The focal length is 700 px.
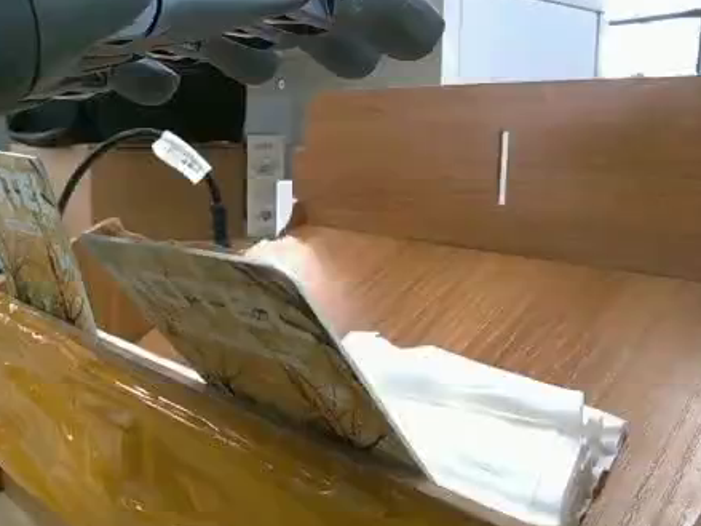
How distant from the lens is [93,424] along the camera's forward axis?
17.1 cm

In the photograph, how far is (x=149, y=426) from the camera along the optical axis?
0.511 feet

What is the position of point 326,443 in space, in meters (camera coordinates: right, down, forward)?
(-0.005, 0.032, 0.125)

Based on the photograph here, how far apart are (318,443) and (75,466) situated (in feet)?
0.302

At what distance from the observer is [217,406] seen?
141mm

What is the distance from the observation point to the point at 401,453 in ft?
0.388

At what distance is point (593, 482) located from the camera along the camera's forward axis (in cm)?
16.9

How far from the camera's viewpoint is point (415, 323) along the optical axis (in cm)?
23.8

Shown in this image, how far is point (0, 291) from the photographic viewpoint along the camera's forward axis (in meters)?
0.210

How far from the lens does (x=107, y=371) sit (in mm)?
164

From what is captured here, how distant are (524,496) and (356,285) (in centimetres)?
12.7

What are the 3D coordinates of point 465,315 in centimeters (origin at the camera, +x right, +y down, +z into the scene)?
(3.6, 1.7, 23.8)

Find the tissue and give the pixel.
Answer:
(483,422)

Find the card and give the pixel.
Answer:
(249,334)
